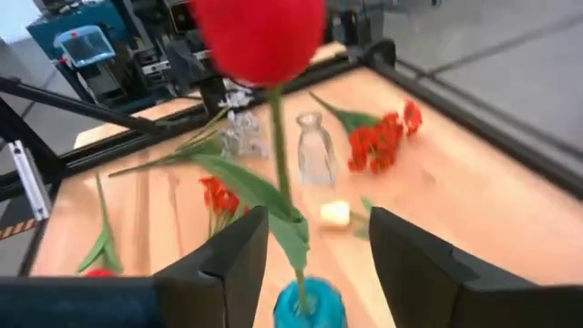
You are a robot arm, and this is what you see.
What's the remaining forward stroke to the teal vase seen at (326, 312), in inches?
Around 2.4 in to go.
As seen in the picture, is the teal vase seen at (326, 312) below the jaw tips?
Yes.
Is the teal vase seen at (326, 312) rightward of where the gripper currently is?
yes
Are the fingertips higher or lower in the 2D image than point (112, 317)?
The fingertips are higher in the 2D image.
